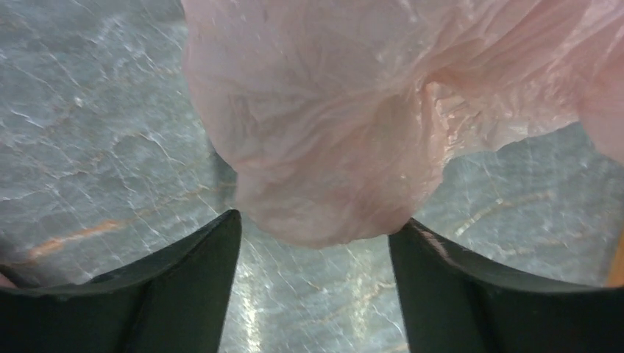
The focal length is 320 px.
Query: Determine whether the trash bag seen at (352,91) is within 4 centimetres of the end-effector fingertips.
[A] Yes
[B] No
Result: B
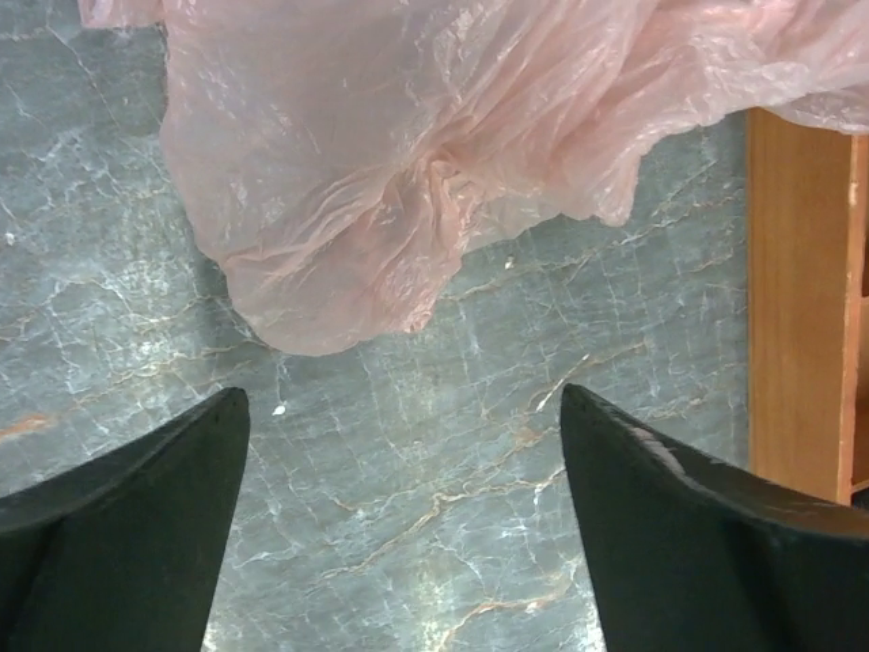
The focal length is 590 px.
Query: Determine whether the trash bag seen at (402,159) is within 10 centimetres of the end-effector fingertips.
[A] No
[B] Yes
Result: B
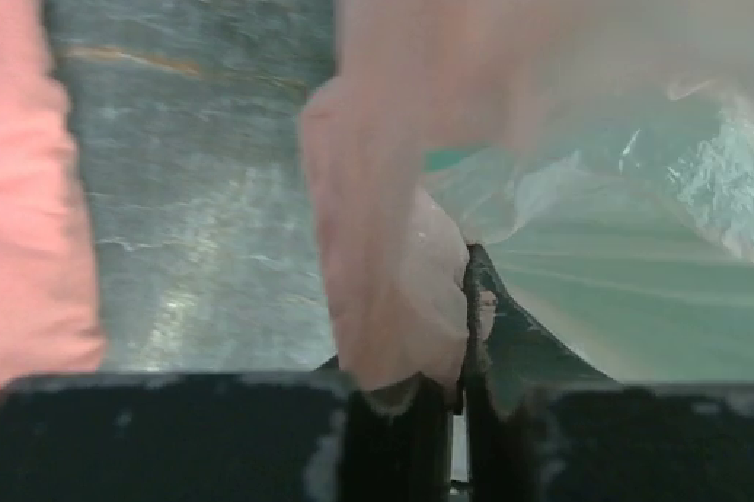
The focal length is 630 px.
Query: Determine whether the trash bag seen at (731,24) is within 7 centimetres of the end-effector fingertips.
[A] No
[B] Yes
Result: A
